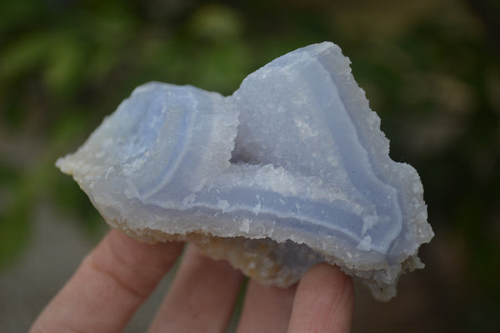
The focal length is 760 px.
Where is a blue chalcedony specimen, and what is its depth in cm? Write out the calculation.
Position in the image: (260, 172)
Opposite edges: (60, 158), (423, 202)
Apparent size = √((423 − 60)² + (202 − 158)²) = 366 px
True size ≈ 9.3 cm
Distance = focal length × true size ÷ apparent size = 760 × 9.3 ÷ 366 = 19.3 cm
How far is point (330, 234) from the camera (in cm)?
19.0
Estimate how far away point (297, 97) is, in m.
0.193
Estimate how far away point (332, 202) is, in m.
0.191
